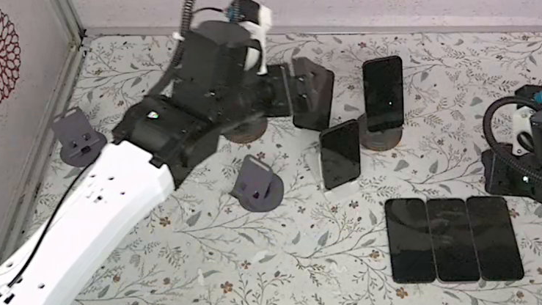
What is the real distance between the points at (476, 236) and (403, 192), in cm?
14.3
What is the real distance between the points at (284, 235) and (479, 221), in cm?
33.6
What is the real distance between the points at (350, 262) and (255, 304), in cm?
16.7
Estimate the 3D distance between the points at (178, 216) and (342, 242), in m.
0.289
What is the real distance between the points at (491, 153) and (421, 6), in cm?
60.6
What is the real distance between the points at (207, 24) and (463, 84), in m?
0.723
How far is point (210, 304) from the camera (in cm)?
85.6
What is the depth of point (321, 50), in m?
1.212
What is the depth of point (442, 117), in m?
1.089
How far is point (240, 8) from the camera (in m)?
0.643
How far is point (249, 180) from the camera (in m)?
0.919
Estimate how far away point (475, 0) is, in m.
1.235
